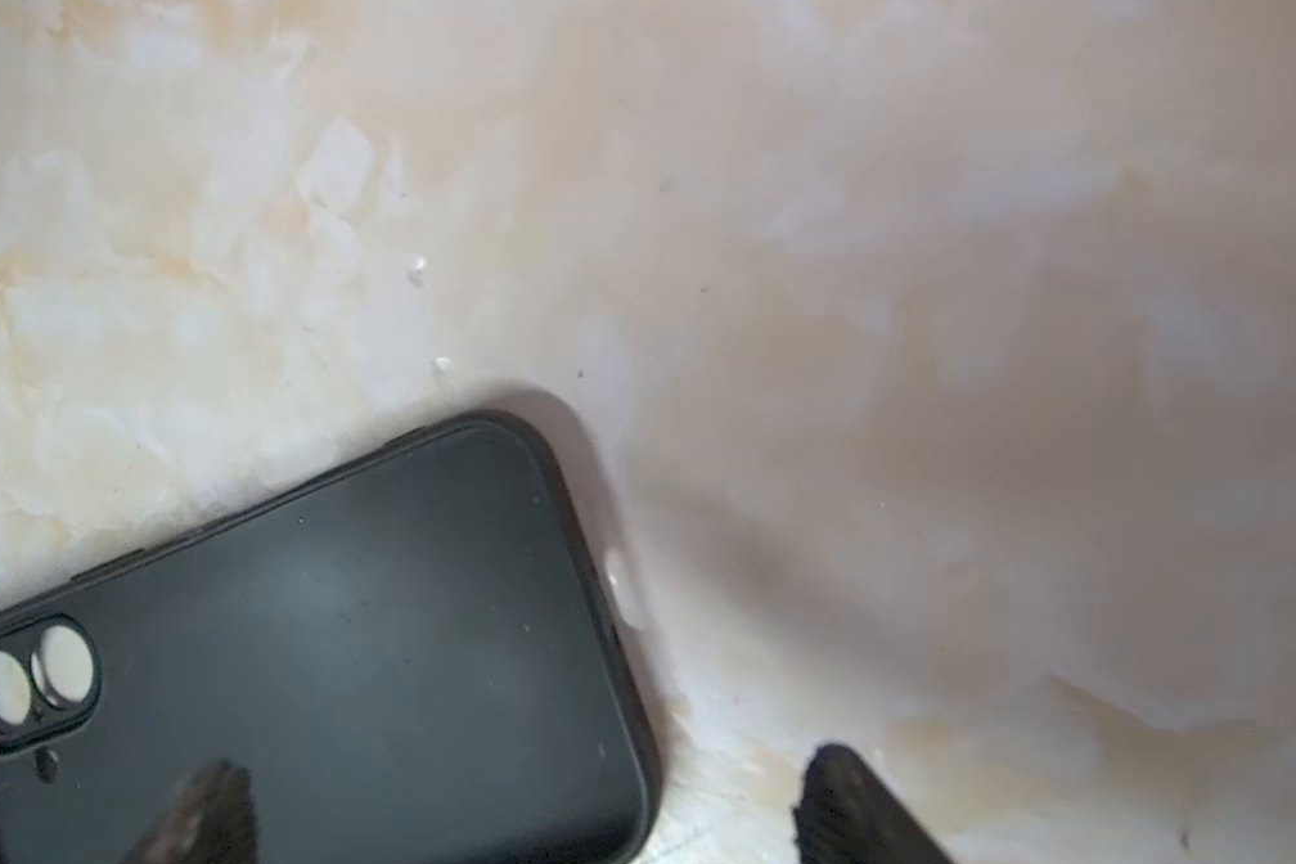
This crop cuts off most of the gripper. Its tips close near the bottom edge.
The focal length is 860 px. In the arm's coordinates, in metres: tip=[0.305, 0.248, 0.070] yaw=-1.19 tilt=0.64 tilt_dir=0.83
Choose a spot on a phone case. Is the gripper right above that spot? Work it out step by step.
Phone case: pixel (309, 711)
Where the gripper would land: (610, 661)
Offset right in the image ≈ -0.059 m
Offset up in the image ≈ -0.014 m
Image right, in the arm's axes = (cos(yaw), sin(yaw)) = (cos(-1.19), sin(-1.19)) = (0.372, -0.928)
Image up, in the arm's axes = (-sin(yaw), cos(yaw)) = (0.928, 0.372)
Move = offset right * image right + offset up * image up = -0.059 * (0.372, -0.928) + (-0.014) * (0.928, 0.372) = (-0.035, 0.050) m
Goal = tip + move = (0.305, 0.248) + (-0.035, 0.050) = (0.270, 0.298) m
Distance to move = sqrt((-0.035)^2 + 0.050^2) = 0.061 m
Lined up (within 0.02 m)? 0.061 >= 0.02, so no
